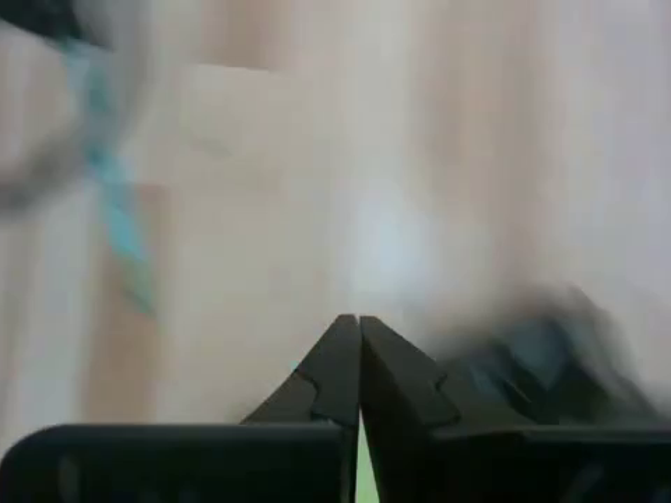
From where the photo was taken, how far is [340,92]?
26.9 centimetres

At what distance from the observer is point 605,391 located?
274 mm

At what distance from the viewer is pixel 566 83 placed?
11.43 inches

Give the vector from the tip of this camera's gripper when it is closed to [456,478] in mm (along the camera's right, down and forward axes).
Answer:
(8, 6, -59)

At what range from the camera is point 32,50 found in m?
0.247

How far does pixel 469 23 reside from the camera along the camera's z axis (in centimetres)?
28.5

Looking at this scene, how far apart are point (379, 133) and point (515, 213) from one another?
94 millimetres

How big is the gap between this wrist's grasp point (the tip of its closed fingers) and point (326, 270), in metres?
0.149

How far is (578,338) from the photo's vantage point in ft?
0.902

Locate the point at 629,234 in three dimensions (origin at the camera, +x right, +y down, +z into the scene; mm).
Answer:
(181, -11, 286)

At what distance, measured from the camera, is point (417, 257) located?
0.873 ft

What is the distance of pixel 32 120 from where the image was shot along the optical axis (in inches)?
9.57

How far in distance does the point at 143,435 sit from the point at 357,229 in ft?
0.760

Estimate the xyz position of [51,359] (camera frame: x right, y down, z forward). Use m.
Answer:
(-0.152, 0.058, 0.233)

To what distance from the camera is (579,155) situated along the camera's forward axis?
28.7 cm

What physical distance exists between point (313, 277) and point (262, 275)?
0.029 metres

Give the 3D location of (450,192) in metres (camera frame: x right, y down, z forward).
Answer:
(0.068, -0.035, 0.273)

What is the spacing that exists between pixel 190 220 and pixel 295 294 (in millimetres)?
72

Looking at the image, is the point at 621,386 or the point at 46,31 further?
the point at 621,386

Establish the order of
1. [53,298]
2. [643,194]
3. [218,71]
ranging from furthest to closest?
[643,194] → [218,71] → [53,298]

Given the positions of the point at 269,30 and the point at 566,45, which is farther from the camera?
the point at 566,45

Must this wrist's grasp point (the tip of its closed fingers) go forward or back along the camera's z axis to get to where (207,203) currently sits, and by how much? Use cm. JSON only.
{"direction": "forward", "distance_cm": 14.3}

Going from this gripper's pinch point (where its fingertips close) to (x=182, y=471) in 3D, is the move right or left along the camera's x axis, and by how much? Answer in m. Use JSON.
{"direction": "left", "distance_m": 0.018}

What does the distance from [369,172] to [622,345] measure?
0.185 metres

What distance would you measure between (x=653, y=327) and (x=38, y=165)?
1.218 ft

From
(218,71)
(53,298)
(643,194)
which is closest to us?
(53,298)

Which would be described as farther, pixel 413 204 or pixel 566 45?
pixel 566 45
